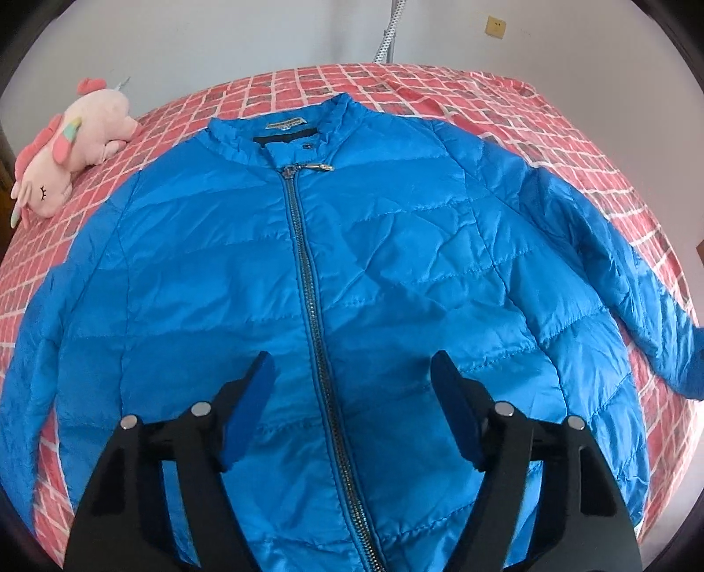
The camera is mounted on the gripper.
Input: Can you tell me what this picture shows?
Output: A blue quilted jacket is spread out on a red and white patterned cover, with a pink plush toy at the upper left and two black gripper fingers in the foreground.
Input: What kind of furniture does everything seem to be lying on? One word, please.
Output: Bed
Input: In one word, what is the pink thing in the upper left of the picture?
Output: Plushie
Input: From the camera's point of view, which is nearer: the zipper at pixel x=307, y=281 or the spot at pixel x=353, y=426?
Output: the spot at pixel x=353, y=426
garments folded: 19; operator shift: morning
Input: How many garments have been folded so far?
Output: So far, 19 garments have been folded.
